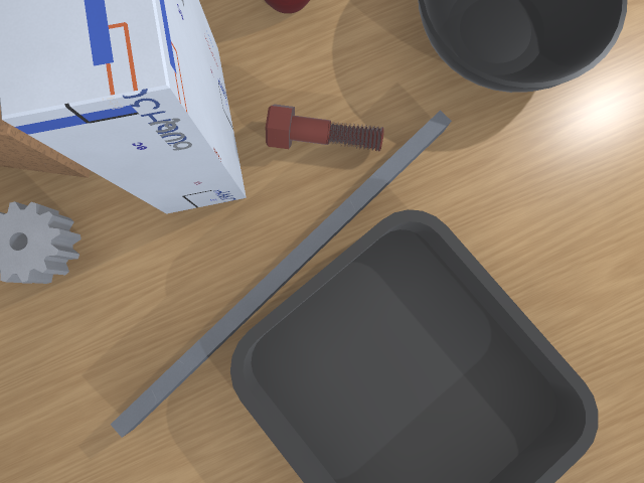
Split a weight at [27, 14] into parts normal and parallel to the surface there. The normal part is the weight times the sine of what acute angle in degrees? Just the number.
90

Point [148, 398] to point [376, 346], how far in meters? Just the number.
0.137

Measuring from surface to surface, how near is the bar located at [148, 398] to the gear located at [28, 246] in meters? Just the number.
0.091

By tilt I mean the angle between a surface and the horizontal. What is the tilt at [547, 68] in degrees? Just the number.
45

